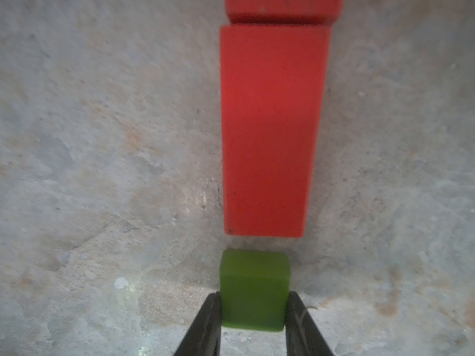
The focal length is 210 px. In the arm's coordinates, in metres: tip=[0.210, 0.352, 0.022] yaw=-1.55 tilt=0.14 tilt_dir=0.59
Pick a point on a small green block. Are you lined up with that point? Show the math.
Small green block: pixel (255, 287)
Going straight down, the gripper lands at: (253, 299)
Gap right in the image: about 0.000 m
Gap up in the image: about 0.011 m
Image right, in the arm's axes = (cos(yaw), sin(yaw)) = (cos(-1.55), sin(-1.55)) = (0.021, -1.000)
Image up, in the arm's axes = (-sin(yaw), cos(yaw)) = (1.000, 0.021)
Move = gap right * image right + gap up * image up = 0.000 * (0.021, -1.000) + 0.011 * (1.000, 0.021) = (0.011, 0.000) m
Goal = tip + move = (0.210, 0.352) + (0.011, 0.000) = (0.221, 0.352) m
Length of the move = sqrt(0.011^2 + 0.000^2) = 0.011 m
Lined up (within 0.02 m)? 0.011 < 0.02, so yes
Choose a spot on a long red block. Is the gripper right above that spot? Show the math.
Long red block: pixel (272, 128)
Going straight down, the gripper lands at: (253, 299)
Gap right in the image: about 0.006 m
Gap up in the image: about 0.073 m
Image right, in the arm's axes = (cos(yaw), sin(yaw)) = (cos(-1.55), sin(-1.55)) = (0.021, -1.000)
Image up, in the arm's axes = (-sin(yaw), cos(yaw)) = (1.000, 0.021)
Move = gap right * image right + gap up * image up = 0.006 * (0.021, -1.000) + 0.073 * (1.000, 0.021) = (0.073, -0.004) m
Goal = tip + move = (0.210, 0.352) + (0.073, -0.004) = (0.283, 0.348) m
Length of the move = sqrt(0.073^2 + (-0.004)^2) = 0.073 m
Lined up (within 0.02 m)? 0.073 >= 0.02, so no
